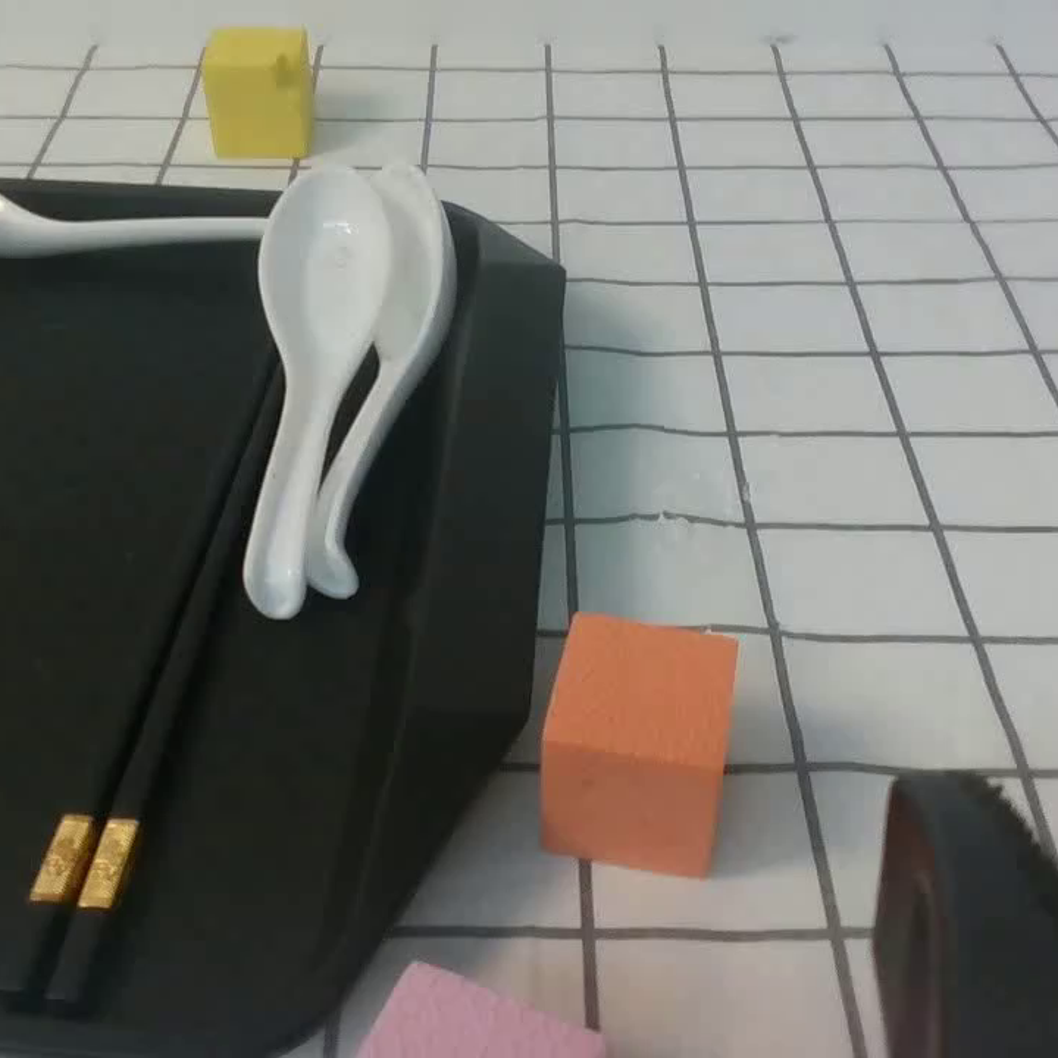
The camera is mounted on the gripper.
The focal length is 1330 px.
(1) narrower than 2 in, the orange cube? Write 1 for yes and 0 for no.
Solution: 1
(2) How far off is the orange cube from whoever took this picture?
Solution: approx. 10.0 in
(3) Work out how long the orange cube is.
Solution: approx. 2.0 in
